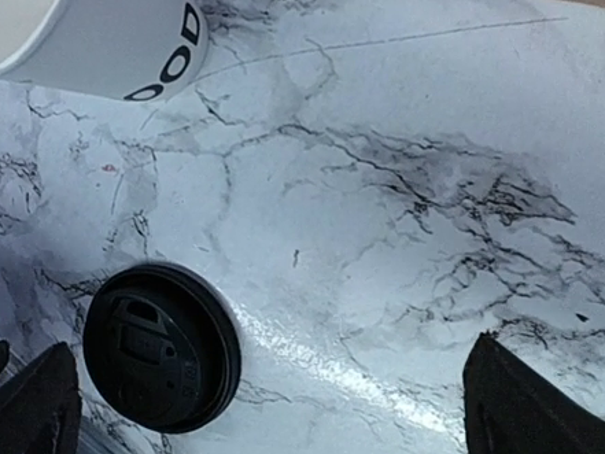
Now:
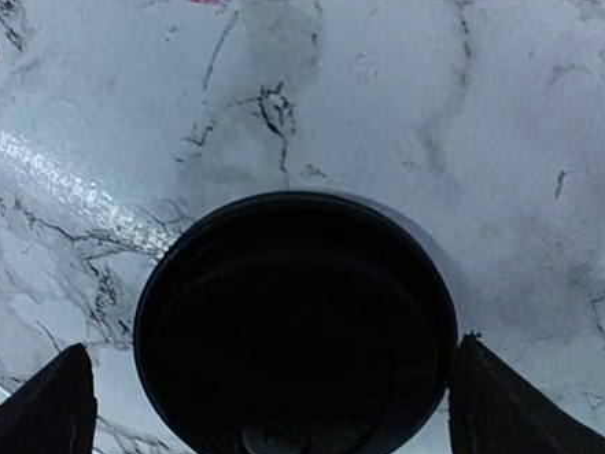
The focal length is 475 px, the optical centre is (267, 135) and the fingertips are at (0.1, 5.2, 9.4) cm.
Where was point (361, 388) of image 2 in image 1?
[167, 366]
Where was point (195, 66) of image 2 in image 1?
[107, 203]
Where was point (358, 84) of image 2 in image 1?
[175, 207]
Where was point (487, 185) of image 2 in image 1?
[246, 260]
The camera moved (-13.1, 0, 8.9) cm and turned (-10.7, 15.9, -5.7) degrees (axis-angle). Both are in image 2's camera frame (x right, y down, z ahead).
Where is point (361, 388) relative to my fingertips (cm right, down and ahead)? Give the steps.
In image 1: (167, 366)
Lens distortion: too large to triangulate
Depth: about 10.3 cm
Right of the camera: about 2.3 cm
Down from the camera: about 6.2 cm
From the fingertips = (right, down, depth) - fingertips = (2.3, 6.2, 10.3) - (0.1, 5.2, 9.4) = (2.2, 1.0, 0.9) cm
If I closed now, would that point be between the fingertips? maybe
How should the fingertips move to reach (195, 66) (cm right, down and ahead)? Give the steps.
In image 1: (107, 203)
Lens distortion: small
Corrected for the turn = (107, 203) rotated by (10.7, -15.9, 5.7) degrees = (-60, 91)
Shift in x = -60 - 195 = -255 px
Pixels from centre = -60 - 267 = -327 px
Depth = (focal length * move right - pixels from centre * move ahead) / shift = (475 * (-13.1) - (-327) * 8.9) / (-255) = (-6222.5 - (-2910.3)) / (-255) = -3312.2 / (-255) = 13.0 cm
Right of the camera = (x - centre x) * depth / focal length = (195 - 267) * 13.0 / 475 = -2.0 cm
Down from the camera = (y - centre y) * depth / focal length = (66 - 135) * 13.0 / 475 = -1.9 cm
From the fingertips = (right, down, depth) - fingertips = (-2.0, -1.9, 13.0) - (0.1, 5.2, 9.4) = (-2.1, -7.1, 3.6) cm
If I closed now, would that point be between the fingertips? no
